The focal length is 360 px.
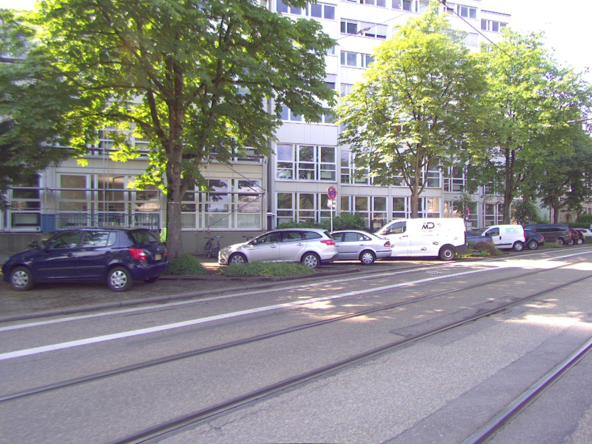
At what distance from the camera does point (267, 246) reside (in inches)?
530

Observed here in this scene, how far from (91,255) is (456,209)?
1486 inches

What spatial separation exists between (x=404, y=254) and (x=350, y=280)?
31.4 feet

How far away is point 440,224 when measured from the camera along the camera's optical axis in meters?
17.1

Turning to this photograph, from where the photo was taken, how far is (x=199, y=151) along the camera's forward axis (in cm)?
1115

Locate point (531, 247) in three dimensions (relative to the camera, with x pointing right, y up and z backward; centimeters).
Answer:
(1539, -161, -2339)

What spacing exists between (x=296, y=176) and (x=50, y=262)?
21.5 metres

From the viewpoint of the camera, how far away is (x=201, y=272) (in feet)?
35.7

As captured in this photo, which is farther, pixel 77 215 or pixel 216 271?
pixel 77 215

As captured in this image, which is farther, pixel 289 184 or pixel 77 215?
pixel 289 184

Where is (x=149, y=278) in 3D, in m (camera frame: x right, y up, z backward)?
(-3.57, -1.32, -8.99)

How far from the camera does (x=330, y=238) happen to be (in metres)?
13.3

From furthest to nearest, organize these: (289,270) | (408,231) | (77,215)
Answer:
(77,215) > (408,231) > (289,270)

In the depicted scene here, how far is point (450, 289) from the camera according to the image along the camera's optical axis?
328 inches

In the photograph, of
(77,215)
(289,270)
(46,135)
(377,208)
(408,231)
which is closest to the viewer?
(289,270)

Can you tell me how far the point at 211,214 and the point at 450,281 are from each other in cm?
1474

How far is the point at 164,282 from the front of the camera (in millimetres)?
9167

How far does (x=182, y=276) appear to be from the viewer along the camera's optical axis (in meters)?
10.3

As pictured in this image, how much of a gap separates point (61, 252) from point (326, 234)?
26.6 feet

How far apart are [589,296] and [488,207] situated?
42943 mm

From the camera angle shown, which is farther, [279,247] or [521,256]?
[521,256]

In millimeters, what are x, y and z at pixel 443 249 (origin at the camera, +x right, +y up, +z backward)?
(7049, -1241, -17132)

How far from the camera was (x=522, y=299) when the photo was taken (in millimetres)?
7413
